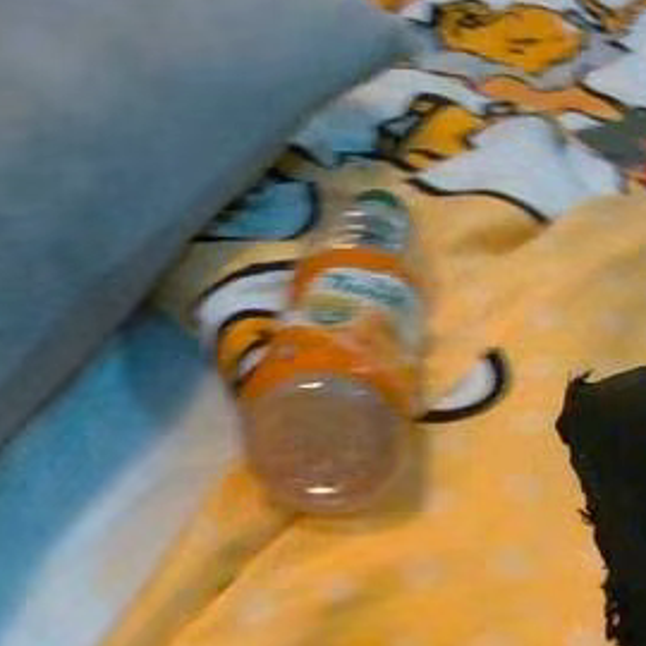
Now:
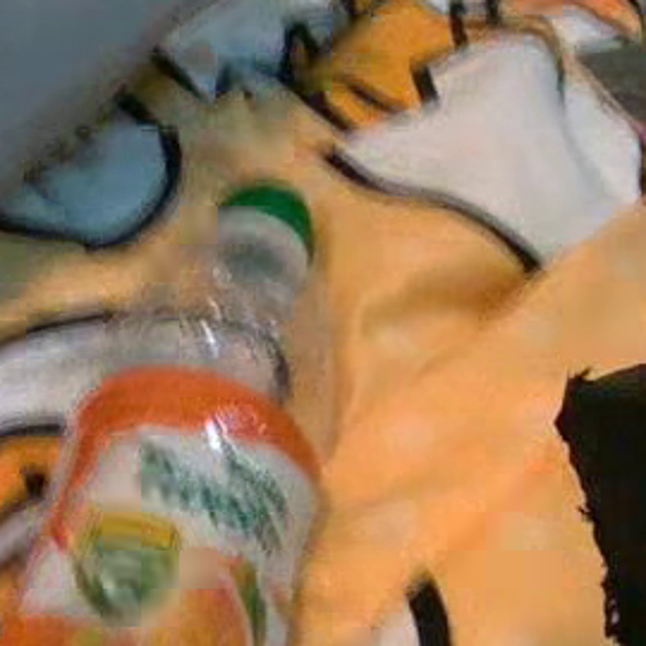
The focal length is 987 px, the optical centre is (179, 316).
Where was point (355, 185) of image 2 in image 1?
[429, 193]
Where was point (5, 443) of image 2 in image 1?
[244, 317]
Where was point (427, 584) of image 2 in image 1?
[492, 351]
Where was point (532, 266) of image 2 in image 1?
[543, 220]
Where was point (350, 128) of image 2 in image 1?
[423, 169]
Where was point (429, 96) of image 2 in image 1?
[472, 148]
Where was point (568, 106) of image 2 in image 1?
[567, 154]
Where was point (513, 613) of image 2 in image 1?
[543, 358]
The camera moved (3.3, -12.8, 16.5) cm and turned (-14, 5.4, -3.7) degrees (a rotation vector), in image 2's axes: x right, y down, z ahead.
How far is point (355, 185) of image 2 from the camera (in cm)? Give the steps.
Match in image 1: (429, 193)
Lens distortion: small
Corrected for the turn = (429, 193) rotated by (14, -5.4, 3.7) degrees = (359, -45)
Disparity in y = -45 - 185 = -230 px
Pixels from centre = -45 - 316 = -361 px
Depth = (focal length · move down - pixels from centre · move ahead) / disparity = (987 · (-12.8) - (-361) · 16.5) / (-230) = (-12633.6 - (-5956.5)) / (-230) = -6677.1 / (-230) = 29.0 cm
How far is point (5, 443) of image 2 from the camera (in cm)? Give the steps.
Match in image 1: (244, 317)
Lens distortion: small
Corrected for the turn = (244, 317) rotated by (14, -5.4, 3.7) degrees = (159, 73)
Disparity in y = 73 - 443 = -370 px
Pixels from centre = 73 - 316 = -243 px
Depth = (focal length · move down - pixels from centre · move ahead) / disparity = (987 · (-12.8) - (-243) · 16.5) / (-370) = (-12633.6 - (-4009.5)) / (-370) = -8624.1 / (-370) = 23.3 cm
